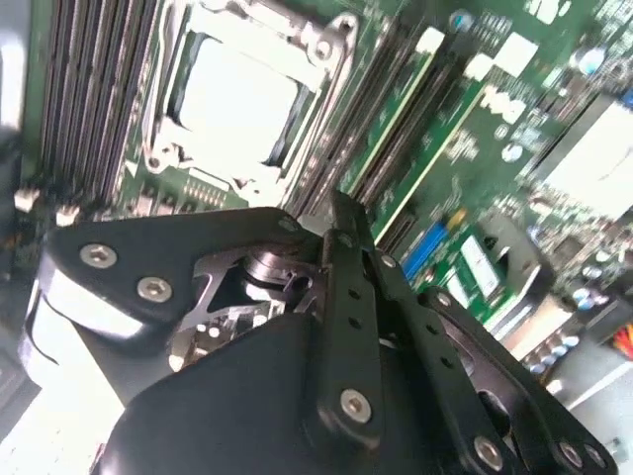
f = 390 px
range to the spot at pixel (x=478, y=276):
15.6 centimetres.
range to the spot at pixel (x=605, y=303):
21.0 centimetres.
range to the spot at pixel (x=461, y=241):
17.8 centimetres.
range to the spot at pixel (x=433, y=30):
14.2 centimetres.
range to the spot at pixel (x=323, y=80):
16.4 centimetres.
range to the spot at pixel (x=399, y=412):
7.7 centimetres.
